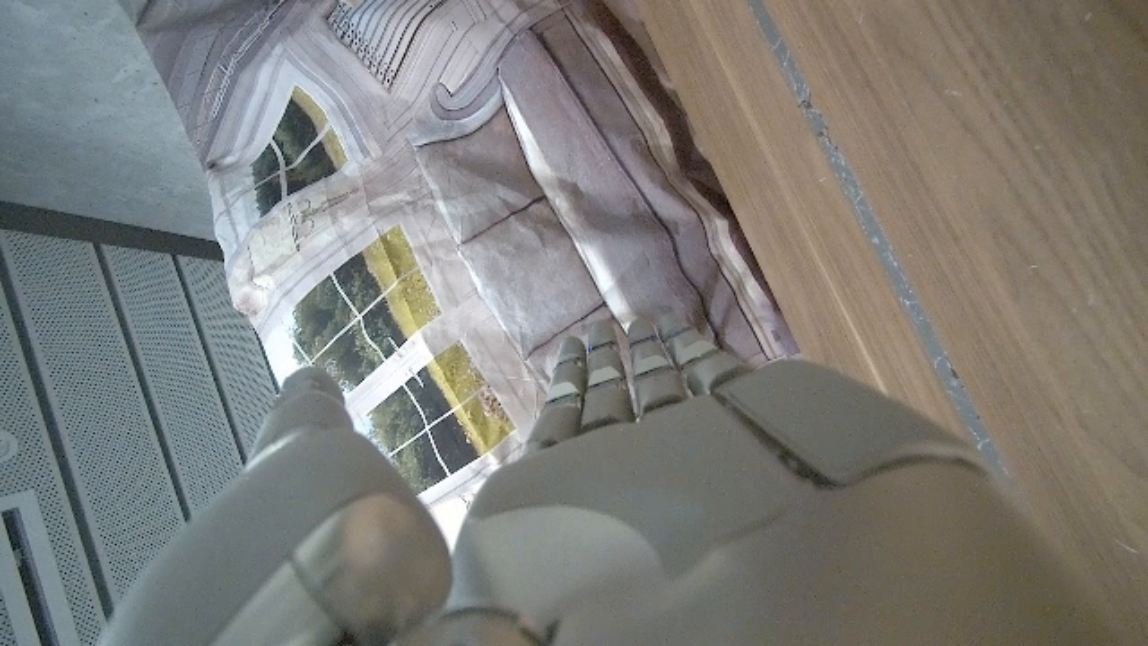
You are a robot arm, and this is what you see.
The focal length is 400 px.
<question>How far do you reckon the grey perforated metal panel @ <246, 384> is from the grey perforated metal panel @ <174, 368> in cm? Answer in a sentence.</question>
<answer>The Euclidean distance from the grey perforated metal panel @ <246, 384> to the grey perforated metal panel @ <174, 368> measures 19.3 cm.</answer>
